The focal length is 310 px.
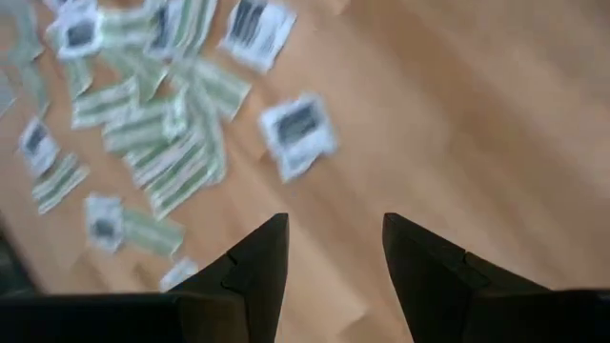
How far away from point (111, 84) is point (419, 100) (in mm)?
286

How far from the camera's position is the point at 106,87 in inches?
11.88

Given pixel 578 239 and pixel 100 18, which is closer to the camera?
pixel 578 239

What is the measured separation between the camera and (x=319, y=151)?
230 millimetres

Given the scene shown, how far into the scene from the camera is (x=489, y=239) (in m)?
0.20

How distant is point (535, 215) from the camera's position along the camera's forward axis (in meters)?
0.19

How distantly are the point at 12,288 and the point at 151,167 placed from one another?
25.3cm

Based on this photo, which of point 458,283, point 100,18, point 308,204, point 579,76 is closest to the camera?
point 458,283

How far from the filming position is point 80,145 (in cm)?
32.2

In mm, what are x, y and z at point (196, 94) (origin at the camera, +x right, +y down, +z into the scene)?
(-97, -65, 261)

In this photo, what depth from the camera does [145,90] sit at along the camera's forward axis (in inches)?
11.15

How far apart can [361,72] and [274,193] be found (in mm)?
113

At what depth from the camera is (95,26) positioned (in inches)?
11.79

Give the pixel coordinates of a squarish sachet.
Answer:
[297,132]

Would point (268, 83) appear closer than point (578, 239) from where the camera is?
No

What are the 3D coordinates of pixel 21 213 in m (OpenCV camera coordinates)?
(-0.351, 0.052, 0.370)

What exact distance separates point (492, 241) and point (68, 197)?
1.341 feet

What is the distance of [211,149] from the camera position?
0.26m
